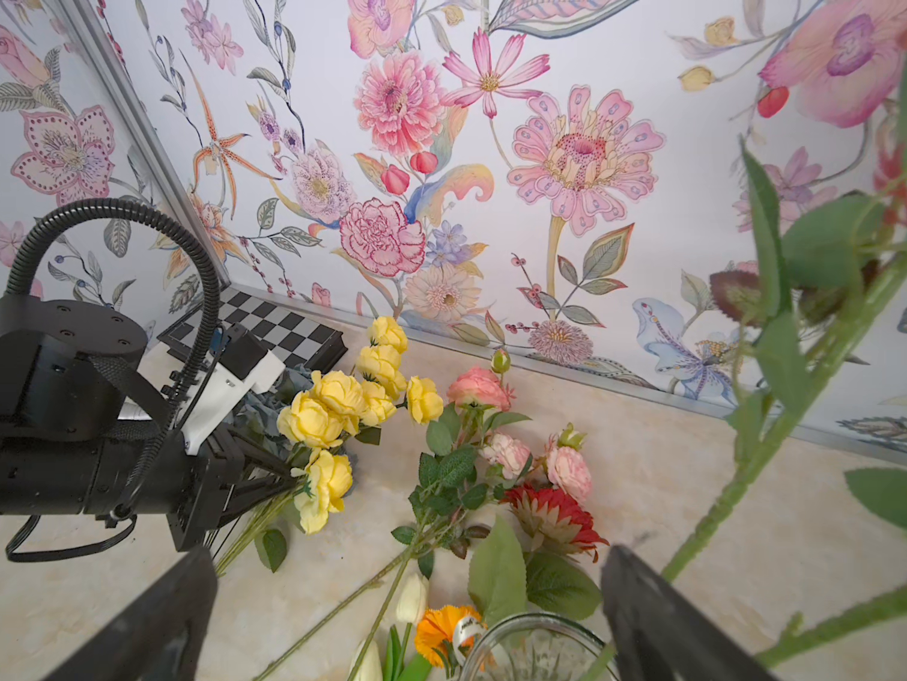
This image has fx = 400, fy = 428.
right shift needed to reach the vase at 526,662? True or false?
True
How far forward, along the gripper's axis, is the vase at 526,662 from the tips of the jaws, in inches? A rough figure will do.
3 in.
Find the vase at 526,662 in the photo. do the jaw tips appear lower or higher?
The jaw tips are higher in the photo.
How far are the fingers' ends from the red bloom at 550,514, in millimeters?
My estimate: 359 mm.
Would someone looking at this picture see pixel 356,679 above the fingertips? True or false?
False.
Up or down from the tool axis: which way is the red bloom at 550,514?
Go down.
